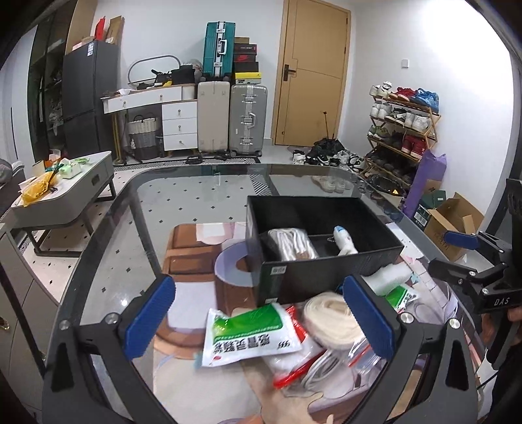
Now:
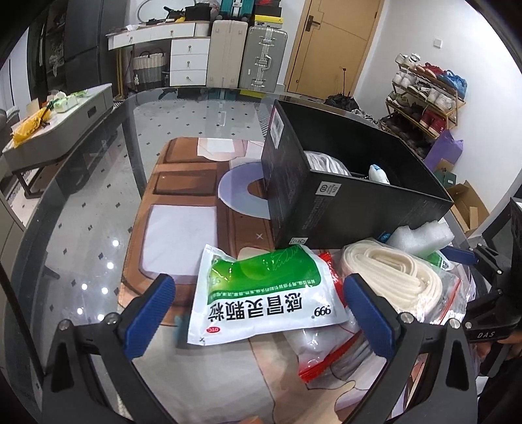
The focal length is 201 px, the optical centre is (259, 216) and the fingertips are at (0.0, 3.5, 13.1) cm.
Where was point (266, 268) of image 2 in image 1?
[247, 320]
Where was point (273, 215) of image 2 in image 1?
[254, 284]
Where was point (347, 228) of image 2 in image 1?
[305, 288]
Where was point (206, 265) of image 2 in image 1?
[211, 322]
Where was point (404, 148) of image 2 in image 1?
[360, 206]
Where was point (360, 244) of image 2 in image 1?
[318, 297]
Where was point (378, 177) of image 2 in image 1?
[340, 237]
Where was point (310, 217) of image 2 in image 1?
[273, 286]
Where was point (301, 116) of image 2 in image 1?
[266, 205]
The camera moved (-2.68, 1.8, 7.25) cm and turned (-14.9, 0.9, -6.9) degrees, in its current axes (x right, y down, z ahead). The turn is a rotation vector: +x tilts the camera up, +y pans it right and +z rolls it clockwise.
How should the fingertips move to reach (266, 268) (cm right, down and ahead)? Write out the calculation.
Same point in image 1: (247, 320)
Lens distortion: too large to triangulate
Estimated depth ≈ 11.3 cm
Right of the camera = (x − centre x) × depth / focal length = (266 − 259) × 11.3 / 201 = 0.4 cm
Down from the camera = (y − centre y) × depth / focal length = (268 − 216) × 11.3 / 201 = 2.9 cm
Offset = (right, down, depth) − fingertips = (0.4, 2.9, 11.3) − (0.0, 3.5, 13.1) = (0.4, -0.6, -1.8) cm
Between the fingers? yes
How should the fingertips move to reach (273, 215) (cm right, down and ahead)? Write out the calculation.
Same point in image 1: (254, 284)
Lens distortion: small
With the camera's turn undone = (254, 284) rotated by (14.9, -0.9, 6.9) degrees = (246, 228)
Parallax in x = 246 − 273 = -27 px
Pixels from centre = 246 − 259 = -13 px
Depth = (focal length × move right − pixels from centre × move ahead) / parallax = (201 × (-2.68) − (-13) × 7.25) / (-27) = (-538.68 − (-94.25)) / (-27) = -444.43 / (-27) = 16.5 cm
Right of the camera = (x − centre x) × depth / focal length = (273 − 259) × 16.5 / 201 = 1.1 cm
Down from the camera = (y − centre y) × depth / focal length = (215 − 216) × 16.5 / 201 = -0.1 cm
Offset = (right, down, depth) − fingertips = (1.1, -0.1, 16.5) − (0.0, 3.5, 13.1) = (1.1, -3.6, 3.4) cm
Between the fingers? no
